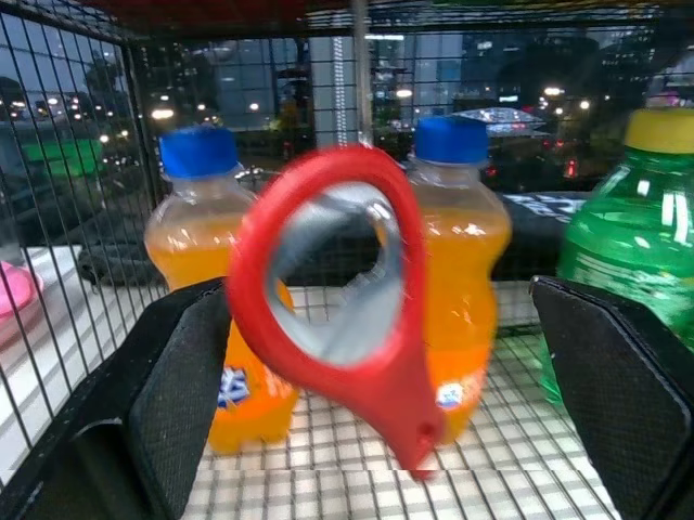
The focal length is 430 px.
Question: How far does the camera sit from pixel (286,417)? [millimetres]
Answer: It's about 241 millimetres away.

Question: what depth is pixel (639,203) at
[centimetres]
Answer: Depth: 20.1 centimetres.

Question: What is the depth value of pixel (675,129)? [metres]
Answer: About 0.186 metres from the camera.

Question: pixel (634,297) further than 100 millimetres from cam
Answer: Yep

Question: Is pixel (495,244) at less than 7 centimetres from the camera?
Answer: Nope

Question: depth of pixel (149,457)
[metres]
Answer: I'd estimate 0.060 metres.

